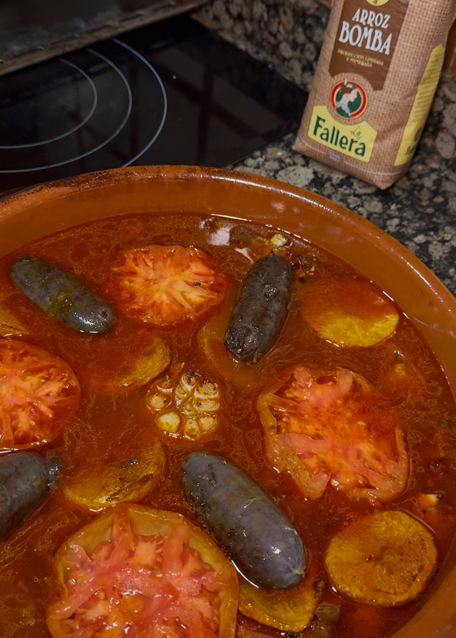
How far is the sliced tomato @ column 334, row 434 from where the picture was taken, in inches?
The depth is 19.5 inches.
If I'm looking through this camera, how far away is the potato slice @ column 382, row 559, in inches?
The depth is 18.0 inches.
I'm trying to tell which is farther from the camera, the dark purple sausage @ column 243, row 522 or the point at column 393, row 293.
It's the point at column 393, row 293.
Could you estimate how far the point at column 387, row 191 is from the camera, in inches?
About 26.2 inches.
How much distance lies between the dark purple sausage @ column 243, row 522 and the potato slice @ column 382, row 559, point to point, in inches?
2.8 inches or so.
